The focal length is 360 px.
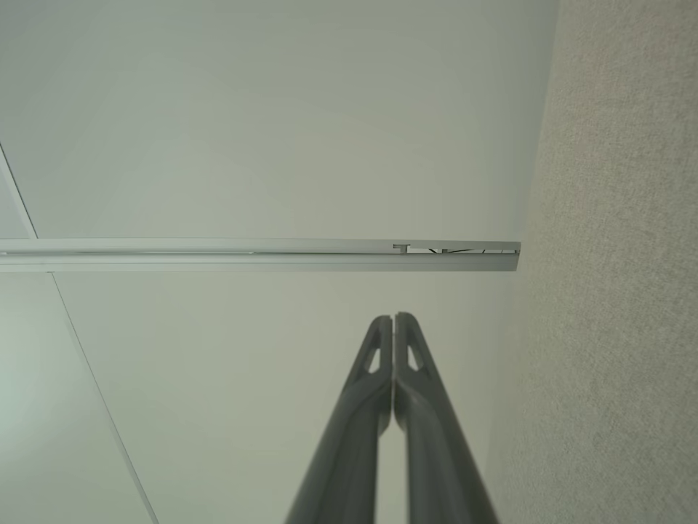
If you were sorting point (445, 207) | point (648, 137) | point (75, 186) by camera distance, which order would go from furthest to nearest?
point (75, 186) > point (445, 207) > point (648, 137)

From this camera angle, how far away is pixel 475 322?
30.40 inches

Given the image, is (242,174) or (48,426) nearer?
(242,174)

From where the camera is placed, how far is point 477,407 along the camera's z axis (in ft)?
2.77

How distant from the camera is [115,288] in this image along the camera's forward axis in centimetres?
82.9

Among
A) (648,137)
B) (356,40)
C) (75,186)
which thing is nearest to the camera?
(648,137)

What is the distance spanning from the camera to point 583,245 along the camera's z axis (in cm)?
23.5

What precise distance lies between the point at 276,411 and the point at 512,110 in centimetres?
84.9

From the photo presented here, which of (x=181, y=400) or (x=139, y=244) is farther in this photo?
(x=181, y=400)

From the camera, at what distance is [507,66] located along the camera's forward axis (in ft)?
2.00

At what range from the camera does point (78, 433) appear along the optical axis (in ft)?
3.21

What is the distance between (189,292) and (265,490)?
623mm

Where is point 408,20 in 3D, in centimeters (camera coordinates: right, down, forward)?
(9.9, -39.6, 60.7)

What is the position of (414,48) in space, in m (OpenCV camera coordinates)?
(0.111, -0.359, 0.618)

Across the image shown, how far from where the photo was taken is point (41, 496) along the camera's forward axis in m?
1.01

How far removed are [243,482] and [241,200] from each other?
0.79m

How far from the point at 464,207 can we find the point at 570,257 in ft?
1.50

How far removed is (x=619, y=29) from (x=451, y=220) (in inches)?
19.65

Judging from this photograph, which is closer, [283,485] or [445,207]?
[445,207]

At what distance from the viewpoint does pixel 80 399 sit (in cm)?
93.8

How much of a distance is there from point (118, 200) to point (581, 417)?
2.805ft

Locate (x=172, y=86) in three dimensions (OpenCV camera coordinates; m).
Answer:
(-0.310, -0.309, 0.687)

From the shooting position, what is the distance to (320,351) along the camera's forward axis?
0.83 metres
